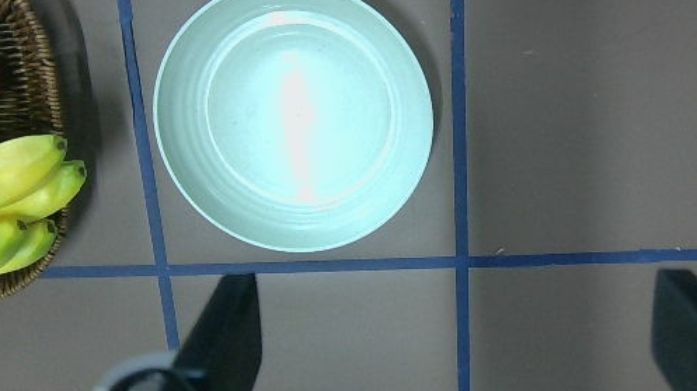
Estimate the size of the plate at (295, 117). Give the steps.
Actual size ≈ 19.7 cm
Edge pixels: (192, 16), (392, 215)
Size in pixels = √((392 − 192)² + (215 − 16)²) = 282 px
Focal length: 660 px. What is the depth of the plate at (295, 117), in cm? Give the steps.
Distance from the camera = focal length × actual size / size in pixels = 660 × 19.7 / 282 = 46.1 cm
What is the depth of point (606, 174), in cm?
49.2
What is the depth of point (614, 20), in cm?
46.2
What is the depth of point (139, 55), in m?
0.48
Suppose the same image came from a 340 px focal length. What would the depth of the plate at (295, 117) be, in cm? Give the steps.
Distance from the camera = focal length × actual size / size in pixels = 340 × 19.7 / 282 = 23.8 cm
